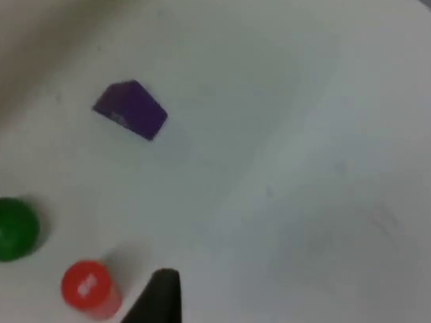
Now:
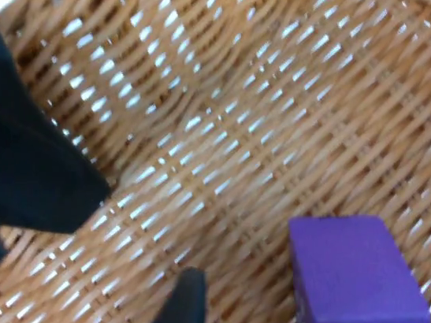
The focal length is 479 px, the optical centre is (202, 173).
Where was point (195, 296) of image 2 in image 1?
on the gripper
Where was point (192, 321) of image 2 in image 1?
on the gripper
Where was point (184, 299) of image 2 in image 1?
on the gripper
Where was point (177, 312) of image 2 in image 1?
on the gripper
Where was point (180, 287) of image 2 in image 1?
on the gripper
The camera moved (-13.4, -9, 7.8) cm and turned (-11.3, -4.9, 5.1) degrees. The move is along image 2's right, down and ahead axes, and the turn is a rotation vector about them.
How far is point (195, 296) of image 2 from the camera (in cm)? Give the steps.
Same point in image 1: it moves with the camera, so can't triangulate
Estimated depth ≈ 9.8 cm
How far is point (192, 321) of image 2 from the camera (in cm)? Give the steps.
Same point in image 1: it moves with the camera, so can't triangulate
Estimated depth ≈ 8.7 cm
